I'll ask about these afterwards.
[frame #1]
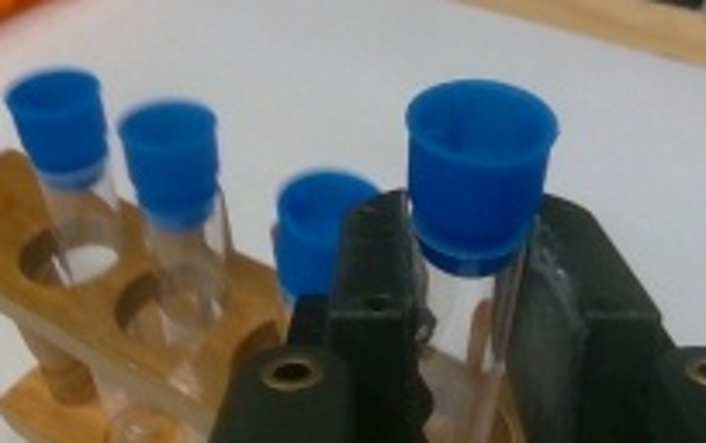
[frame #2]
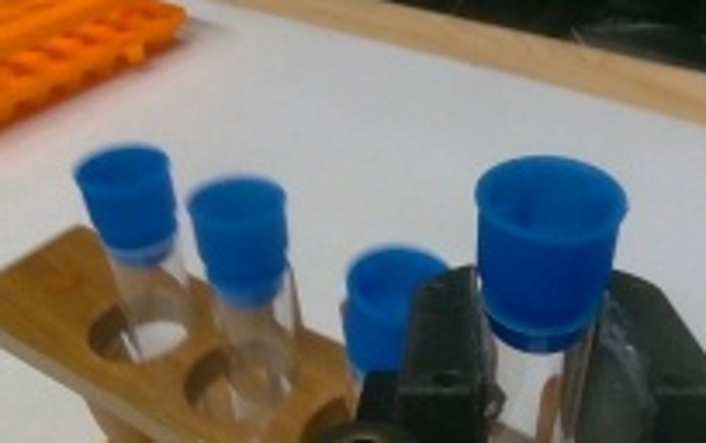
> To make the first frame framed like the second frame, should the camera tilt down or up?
Up.
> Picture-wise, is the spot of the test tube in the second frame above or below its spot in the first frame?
Below.
